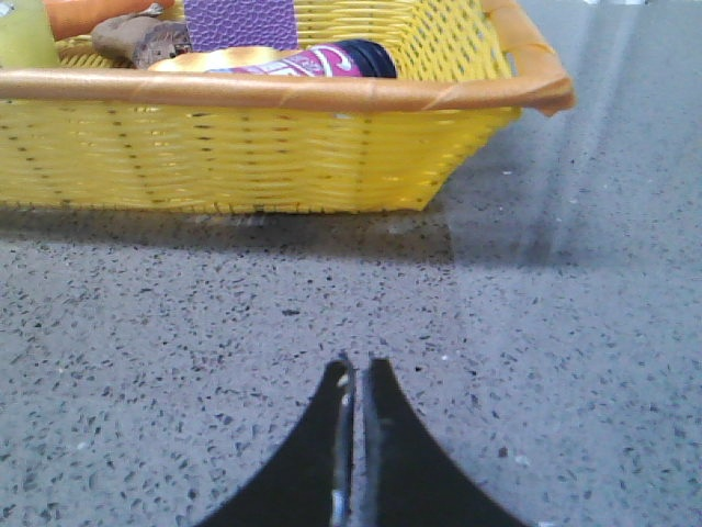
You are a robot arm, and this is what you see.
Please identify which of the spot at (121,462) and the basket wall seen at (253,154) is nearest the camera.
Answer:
spot at (121,462)
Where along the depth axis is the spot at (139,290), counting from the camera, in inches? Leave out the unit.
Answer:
7.8
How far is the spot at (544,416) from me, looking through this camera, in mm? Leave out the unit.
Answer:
160
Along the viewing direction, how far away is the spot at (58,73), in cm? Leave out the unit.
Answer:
16.0
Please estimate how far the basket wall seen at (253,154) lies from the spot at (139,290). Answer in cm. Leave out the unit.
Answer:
6.6
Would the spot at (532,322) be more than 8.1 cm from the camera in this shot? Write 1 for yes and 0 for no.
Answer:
1
